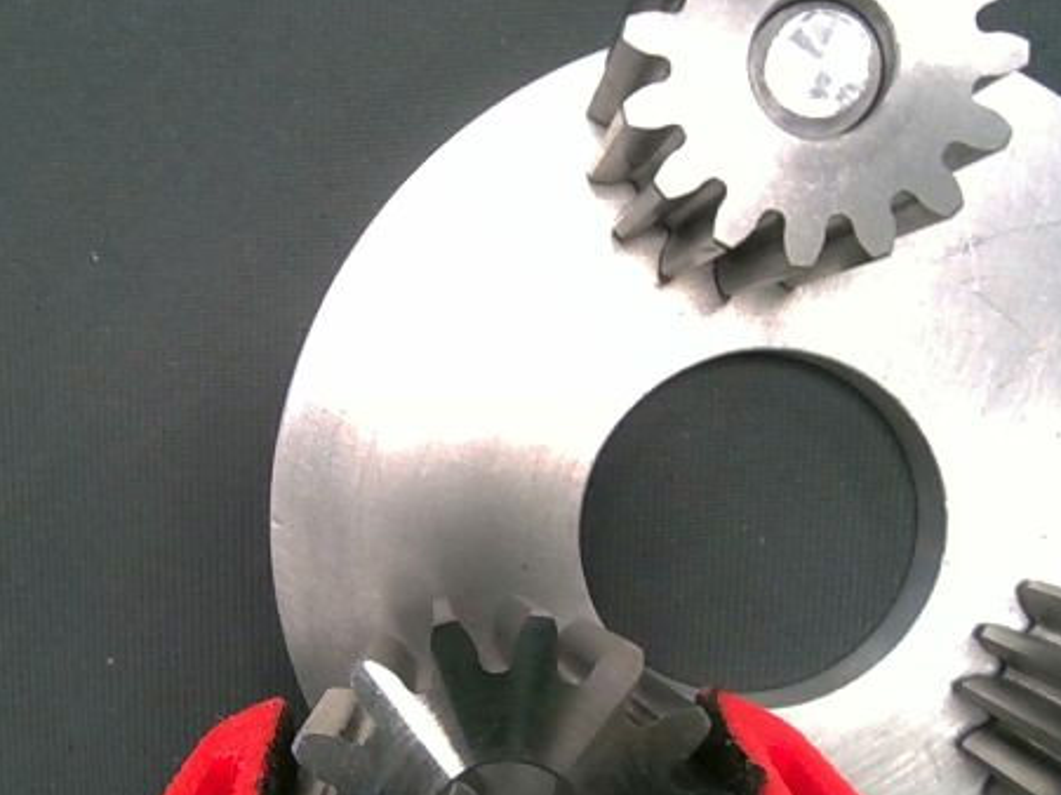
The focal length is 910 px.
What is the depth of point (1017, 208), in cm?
11.9
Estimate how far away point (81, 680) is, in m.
0.137
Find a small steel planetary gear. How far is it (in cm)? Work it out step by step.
Location: (786, 99)
Endpoints: (591, 115), (998, 115)
Apparent size = 998 − 591 = 407 px
True size ≈ 4.5 cm
Depth = focal length × true size / apparent size = 910 × 4.5 / 407 = 10.1 cm
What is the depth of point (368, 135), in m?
0.127
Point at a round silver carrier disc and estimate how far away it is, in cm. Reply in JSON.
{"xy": [488, 337], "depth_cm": 12.3}
